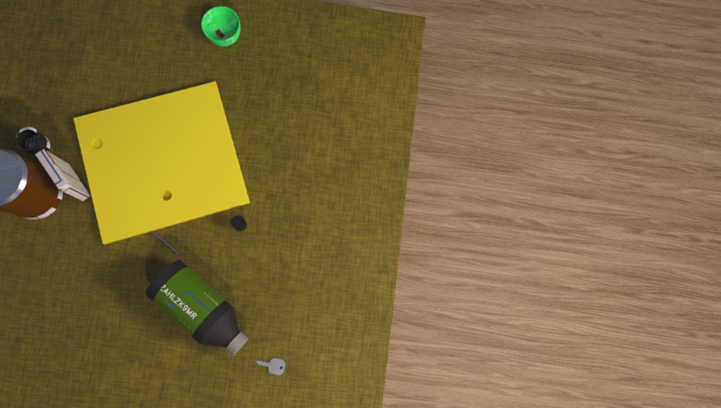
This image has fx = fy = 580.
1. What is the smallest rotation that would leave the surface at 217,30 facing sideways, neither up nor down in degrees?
About 90°
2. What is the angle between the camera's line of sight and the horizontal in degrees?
About 79°
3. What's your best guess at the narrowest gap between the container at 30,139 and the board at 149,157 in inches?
About 1.6 in
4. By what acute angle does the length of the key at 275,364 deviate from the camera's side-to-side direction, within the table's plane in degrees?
About 14°
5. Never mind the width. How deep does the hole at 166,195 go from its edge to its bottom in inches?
About 0.3 in
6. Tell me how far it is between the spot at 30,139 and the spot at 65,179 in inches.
About 5.0 in
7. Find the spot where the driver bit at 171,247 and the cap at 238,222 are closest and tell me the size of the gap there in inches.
About 3.2 in
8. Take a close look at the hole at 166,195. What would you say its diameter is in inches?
About 0.6 in
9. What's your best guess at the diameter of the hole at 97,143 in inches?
About 0.6 in
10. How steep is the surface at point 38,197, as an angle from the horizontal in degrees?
About 90°
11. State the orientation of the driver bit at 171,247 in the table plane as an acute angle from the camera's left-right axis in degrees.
About 40°
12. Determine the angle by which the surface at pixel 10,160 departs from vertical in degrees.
About 89°
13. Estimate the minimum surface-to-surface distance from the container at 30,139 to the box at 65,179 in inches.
About 1.2 in
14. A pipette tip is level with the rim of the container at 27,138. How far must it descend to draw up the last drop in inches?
About 1.0 in
